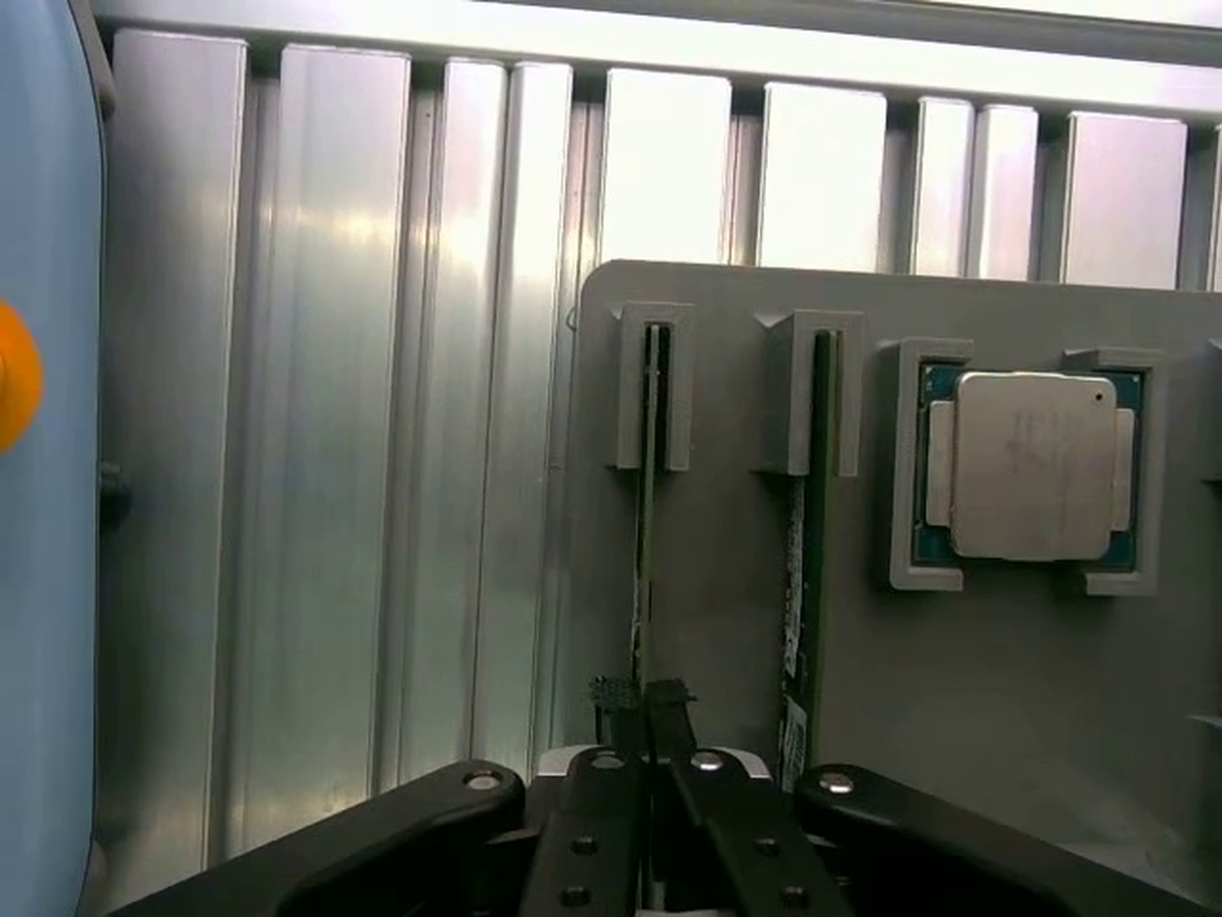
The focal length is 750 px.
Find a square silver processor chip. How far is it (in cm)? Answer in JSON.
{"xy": [1033, 476], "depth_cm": 17.2}
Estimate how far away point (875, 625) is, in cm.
18.4
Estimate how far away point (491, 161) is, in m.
0.187
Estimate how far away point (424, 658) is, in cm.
18.9
